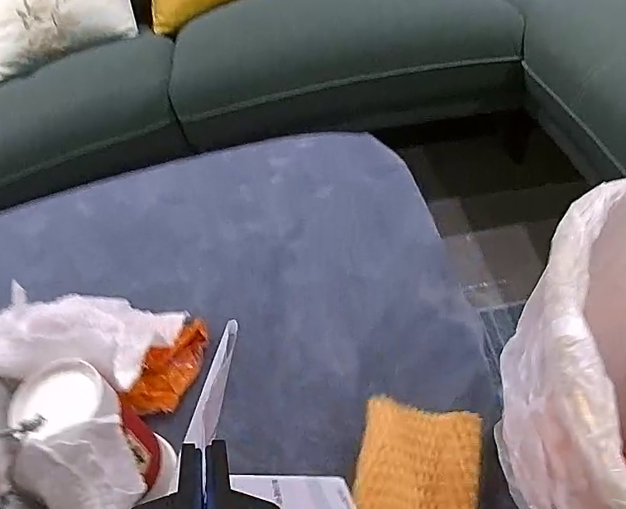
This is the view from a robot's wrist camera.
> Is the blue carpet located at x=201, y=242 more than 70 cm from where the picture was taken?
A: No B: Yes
A: No
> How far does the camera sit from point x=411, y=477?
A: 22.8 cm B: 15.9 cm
A: 22.8 cm
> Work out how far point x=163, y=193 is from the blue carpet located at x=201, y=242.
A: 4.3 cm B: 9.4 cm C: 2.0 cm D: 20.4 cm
B: 9.4 cm
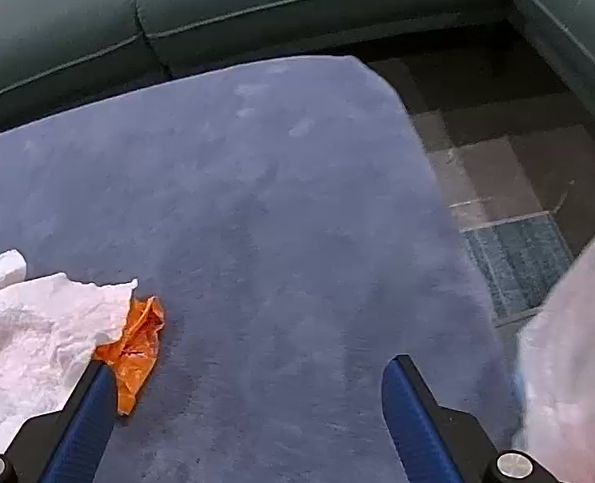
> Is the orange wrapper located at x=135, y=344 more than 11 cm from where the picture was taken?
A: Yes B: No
A: Yes
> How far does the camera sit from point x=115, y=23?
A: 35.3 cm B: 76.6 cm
B: 76.6 cm
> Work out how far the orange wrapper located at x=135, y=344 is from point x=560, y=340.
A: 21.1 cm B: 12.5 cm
A: 21.1 cm
